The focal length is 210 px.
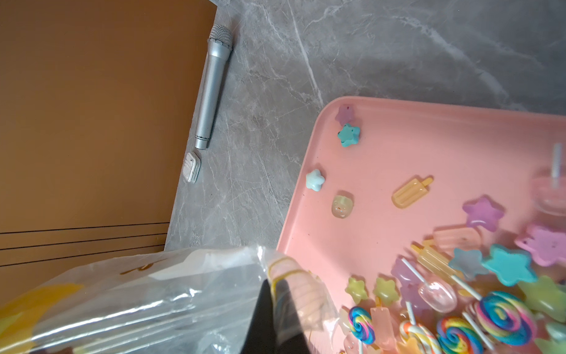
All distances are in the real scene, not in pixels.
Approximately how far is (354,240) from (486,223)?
0.332 feet

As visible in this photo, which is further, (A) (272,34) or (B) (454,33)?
(A) (272,34)

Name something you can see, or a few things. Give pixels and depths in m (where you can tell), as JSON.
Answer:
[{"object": "bag", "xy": [146, 298]}, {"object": "pink tray", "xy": [402, 135], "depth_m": 0.196}, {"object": "silver microphone", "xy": [213, 87], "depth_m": 0.416}, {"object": "candies", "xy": [498, 312], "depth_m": 0.140}]

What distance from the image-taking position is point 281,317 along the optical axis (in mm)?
72

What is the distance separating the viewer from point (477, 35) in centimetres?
16.9

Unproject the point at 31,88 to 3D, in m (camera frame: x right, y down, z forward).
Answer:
(-0.468, -0.154, 0.364)

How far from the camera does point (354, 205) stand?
22.1 centimetres

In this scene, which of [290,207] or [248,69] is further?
[248,69]

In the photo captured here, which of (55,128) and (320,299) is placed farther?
(55,128)

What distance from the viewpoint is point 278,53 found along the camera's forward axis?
12.84 inches

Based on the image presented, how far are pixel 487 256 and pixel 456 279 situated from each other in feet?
0.082

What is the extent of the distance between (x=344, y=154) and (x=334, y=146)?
1.5 centimetres

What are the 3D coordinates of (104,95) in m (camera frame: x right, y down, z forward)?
(-0.389, -0.166, 0.433)

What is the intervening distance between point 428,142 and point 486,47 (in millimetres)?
75

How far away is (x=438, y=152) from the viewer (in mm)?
177

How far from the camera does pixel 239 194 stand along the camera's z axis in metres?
0.364

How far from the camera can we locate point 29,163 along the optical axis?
15.48 inches

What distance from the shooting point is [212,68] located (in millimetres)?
407
